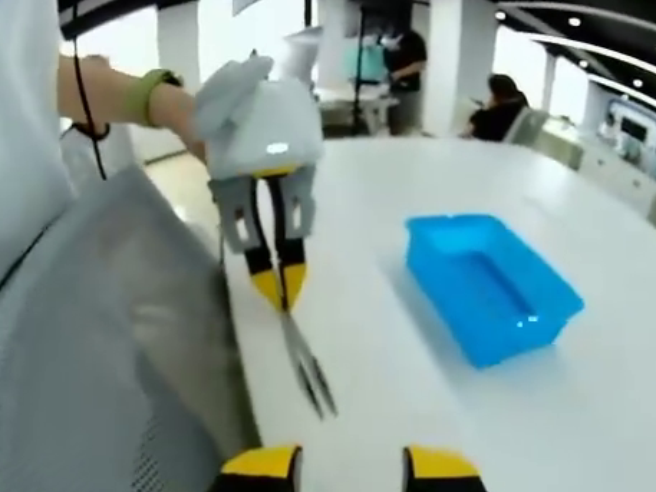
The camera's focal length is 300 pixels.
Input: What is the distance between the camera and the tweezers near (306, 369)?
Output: 22.5 cm.
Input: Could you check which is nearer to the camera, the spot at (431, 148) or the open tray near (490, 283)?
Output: The open tray near (490, 283).
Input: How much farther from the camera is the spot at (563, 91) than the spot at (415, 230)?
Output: 345.5 cm.
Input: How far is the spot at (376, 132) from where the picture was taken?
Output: 248.4 cm.
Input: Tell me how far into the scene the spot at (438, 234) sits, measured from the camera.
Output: 32.8 cm.
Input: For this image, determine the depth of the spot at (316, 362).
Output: 23.0 cm.
